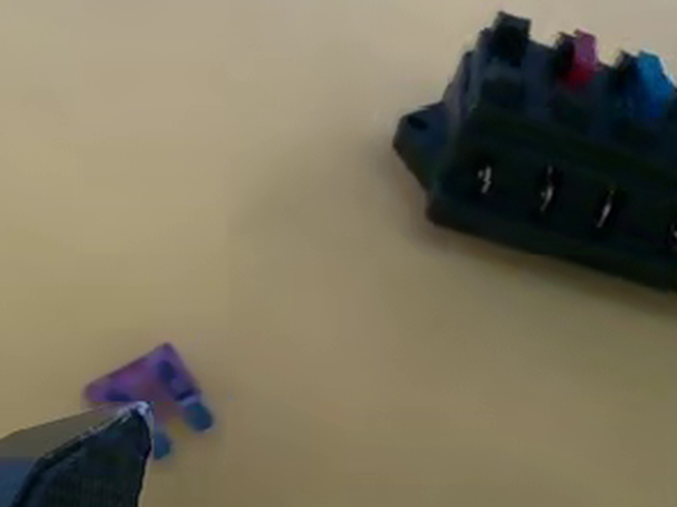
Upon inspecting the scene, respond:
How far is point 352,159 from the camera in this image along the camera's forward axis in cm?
24.5

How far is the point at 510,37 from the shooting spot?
0.765 feet

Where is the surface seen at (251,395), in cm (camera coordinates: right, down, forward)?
(-1.8, 2.9, 18.1)

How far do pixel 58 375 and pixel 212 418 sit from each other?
0.102ft

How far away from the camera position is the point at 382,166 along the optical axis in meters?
0.25

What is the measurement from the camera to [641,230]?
8.94 inches

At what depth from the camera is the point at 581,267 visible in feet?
0.78

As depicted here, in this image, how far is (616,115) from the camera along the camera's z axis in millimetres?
221

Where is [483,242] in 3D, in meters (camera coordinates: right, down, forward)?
(0.037, -0.003, 0.237)

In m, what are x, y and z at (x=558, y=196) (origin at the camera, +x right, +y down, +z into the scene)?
(0.054, -0.014, 0.224)

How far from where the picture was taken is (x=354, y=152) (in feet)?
0.81

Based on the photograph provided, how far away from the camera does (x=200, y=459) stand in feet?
0.55

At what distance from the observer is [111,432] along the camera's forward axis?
9.0 centimetres
